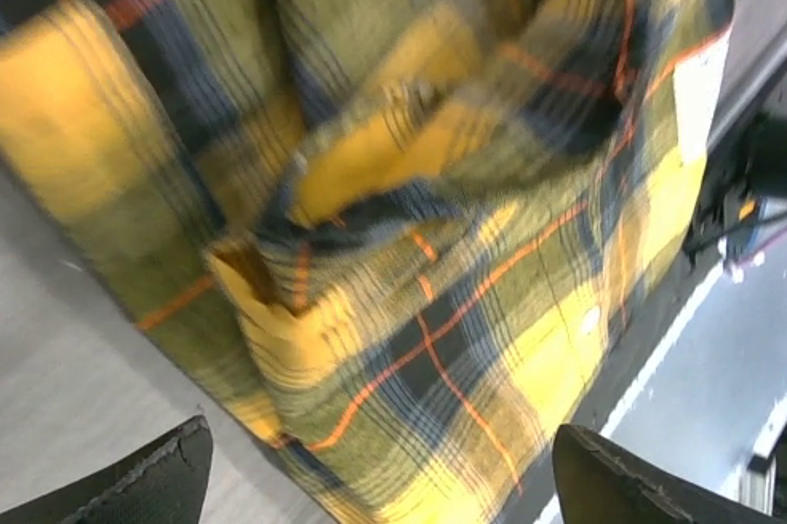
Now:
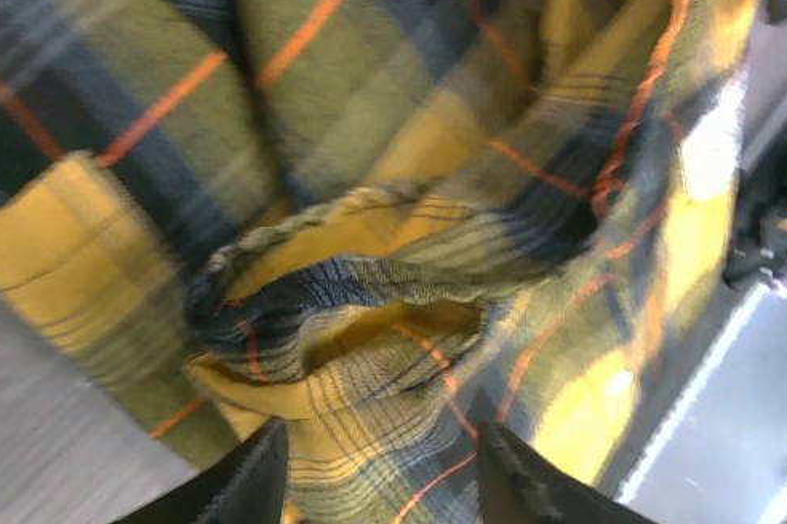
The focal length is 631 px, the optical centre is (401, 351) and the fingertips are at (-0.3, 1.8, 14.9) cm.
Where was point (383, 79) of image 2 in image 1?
out of view
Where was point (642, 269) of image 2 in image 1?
[609, 199]
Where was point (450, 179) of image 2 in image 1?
[465, 84]
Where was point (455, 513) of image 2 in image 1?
[420, 417]
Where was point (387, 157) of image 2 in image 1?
[389, 61]
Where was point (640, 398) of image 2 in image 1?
[608, 344]
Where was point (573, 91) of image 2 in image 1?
out of view
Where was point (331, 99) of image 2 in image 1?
out of view
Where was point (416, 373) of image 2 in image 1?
[409, 273]
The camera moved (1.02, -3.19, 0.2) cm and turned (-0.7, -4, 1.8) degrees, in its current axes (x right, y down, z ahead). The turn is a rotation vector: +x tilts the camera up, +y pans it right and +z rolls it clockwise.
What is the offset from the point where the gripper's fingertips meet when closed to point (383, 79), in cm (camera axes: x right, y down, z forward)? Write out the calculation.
Same point in image 1: out of view, so can't triangulate
Estimated depth ≈ 17.3 cm
Right of the camera = (x − centre x) × depth ÷ focal length = (383 − 401) × 17.3 ÷ 631 = -0.5 cm
Down from the camera = (y − centre y) × depth ÷ focal length = (79 − 351) × 17.3 ÷ 631 = -7.5 cm
Offset = (right, down, depth) − fingertips = (-0.5, -7.5, 17.3) − (-0.3, 1.8, 14.9) = (-0.2, -9.3, 2.4) cm
Between the fingers? no
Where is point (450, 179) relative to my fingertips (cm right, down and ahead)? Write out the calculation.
Same point in image 1: (465, 84)
Lens distortion: small
With the camera's turn undone = (465, 84) rotated by (0.7, 4, -1.8) degrees = (502, 70)
Shift in y = 70 − 179 = -109 px
Pixels from centre = 70 − 351 = -281 px
Depth = (focal length × move down − pixels from centre × move ahead) ÷ shift = (631 × (-3.19) − (-281) × 0.2) ÷ (-109) = (-2012.89 − (-56.2)) ÷ (-109) = -1956.69 ÷ (-109) = 18.0 cm
Right of the camera = (x − centre x) × depth ÷ focal length = (450 − 401) × 18.0 ÷ 631 = 1.4 cm
Down from the camera = (y − centre y) × depth ÷ focal length = (179 − 351) × 18.0 ÷ 631 = -4.9 cm
Offset = (right, down, depth) − fingertips = (1.4, -4.9, 18.0) − (-0.3, 1.8, 14.9) = (1.7, -6.7, 3.1) cm
Between the fingers? no
